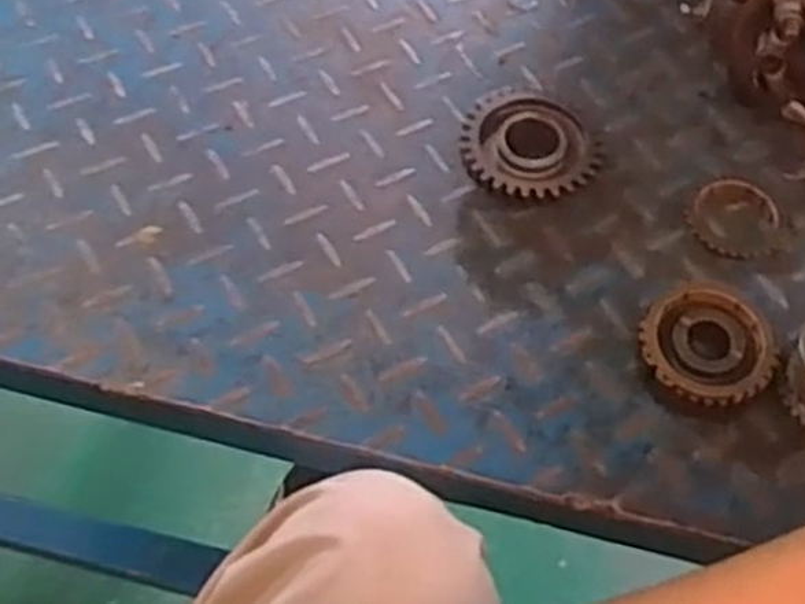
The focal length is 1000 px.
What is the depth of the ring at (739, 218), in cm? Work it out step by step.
Edge pixels: (686, 218), (780, 219)
True size ≈ 5.5 cm
Apparent size = √((780 − 686)² + (219 − 218)²) = 94 px
Distance from the camera = focal length × true size ÷ apparent size = 1000 × 5.5 ÷ 94 = 58.5 cm
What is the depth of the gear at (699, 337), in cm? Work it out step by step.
Edge pixels: (638, 344), (776, 345)
True size ≈ 7.1 cm
Apparent size = √((776 − 638)² + (345 − 344)²) = 138 px
Distance from the camera = focal length × true size ÷ apparent size = 1000 × 7.1 ÷ 138 = 51.4 cm
